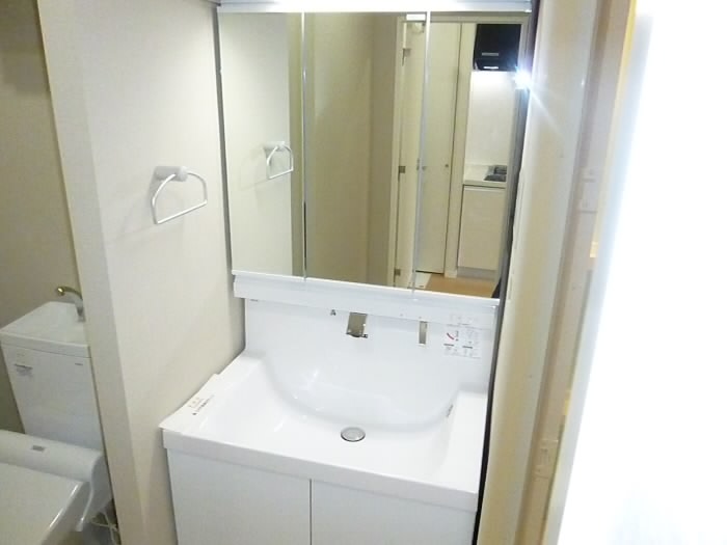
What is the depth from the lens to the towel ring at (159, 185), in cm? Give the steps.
Opposite edges: (150, 198), (208, 197)
Real span across the line of sight ≈ 13.0 cm
Apparent span = sqrt((208 - 150)^2 + (198 - 197)^2) = 58 px
Focal length ≈ 520 px
Depth = focal length * real span / apparent span = 520 * 13.0 / 58 = 116.6 cm
